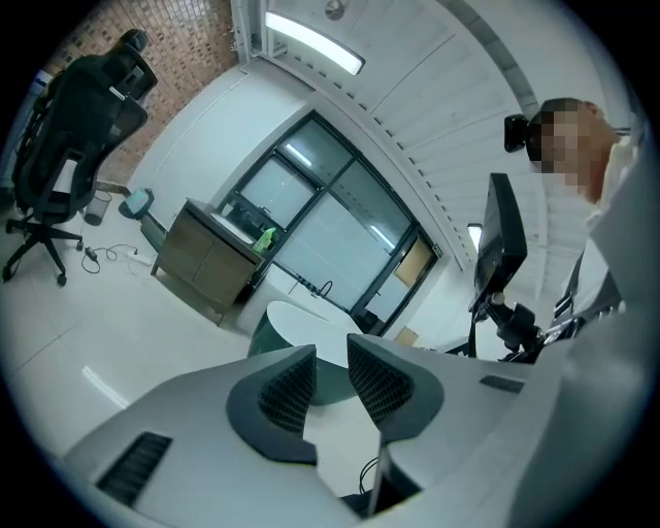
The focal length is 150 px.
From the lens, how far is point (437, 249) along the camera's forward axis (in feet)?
8.147

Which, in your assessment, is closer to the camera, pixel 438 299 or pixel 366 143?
pixel 366 143

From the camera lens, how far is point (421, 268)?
111.95 inches

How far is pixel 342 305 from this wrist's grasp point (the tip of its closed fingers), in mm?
2533

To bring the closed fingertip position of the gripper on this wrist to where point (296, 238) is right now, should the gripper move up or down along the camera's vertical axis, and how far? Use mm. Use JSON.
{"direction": "up", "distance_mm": 370}

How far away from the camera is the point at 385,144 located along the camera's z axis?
68.85 inches

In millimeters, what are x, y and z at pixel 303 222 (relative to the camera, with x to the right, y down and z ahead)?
(-382, -543, 2090)

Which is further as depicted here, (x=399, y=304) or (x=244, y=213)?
(x=399, y=304)

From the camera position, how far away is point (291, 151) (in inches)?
72.74

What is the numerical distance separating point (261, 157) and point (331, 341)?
2.337 meters

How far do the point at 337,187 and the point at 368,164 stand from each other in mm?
631

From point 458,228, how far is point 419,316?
5.728 ft

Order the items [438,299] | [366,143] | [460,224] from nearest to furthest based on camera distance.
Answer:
[366,143]
[460,224]
[438,299]

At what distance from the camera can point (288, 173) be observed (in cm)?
188.9

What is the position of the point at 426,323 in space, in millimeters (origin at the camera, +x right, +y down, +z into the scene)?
(1897, 1238, 2716)

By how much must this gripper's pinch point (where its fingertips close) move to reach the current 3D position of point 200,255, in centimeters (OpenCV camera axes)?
(-100.4, -10.2, 87.2)

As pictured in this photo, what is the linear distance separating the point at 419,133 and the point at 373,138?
581mm

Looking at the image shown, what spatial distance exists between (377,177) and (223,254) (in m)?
2.316

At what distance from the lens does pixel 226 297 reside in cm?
109.8

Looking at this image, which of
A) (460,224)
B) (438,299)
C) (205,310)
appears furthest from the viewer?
(438,299)

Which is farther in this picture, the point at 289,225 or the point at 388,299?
the point at 388,299

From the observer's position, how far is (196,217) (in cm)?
92.1

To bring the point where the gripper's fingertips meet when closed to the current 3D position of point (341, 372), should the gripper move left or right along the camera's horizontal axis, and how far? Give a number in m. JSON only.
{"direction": "right", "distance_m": 0.061}

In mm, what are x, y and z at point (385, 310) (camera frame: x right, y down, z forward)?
(1020, 940, 2799)

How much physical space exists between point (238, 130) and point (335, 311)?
107.47 inches

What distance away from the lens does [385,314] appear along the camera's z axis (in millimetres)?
2819

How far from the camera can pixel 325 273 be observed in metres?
2.333
